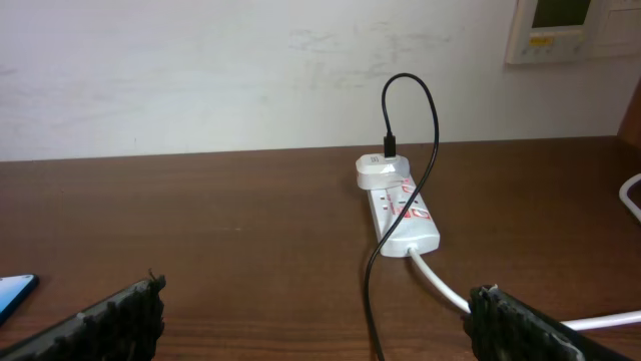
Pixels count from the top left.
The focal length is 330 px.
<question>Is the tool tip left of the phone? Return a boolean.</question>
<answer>false</answer>
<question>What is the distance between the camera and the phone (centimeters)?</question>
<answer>33.5 centimetres</answer>
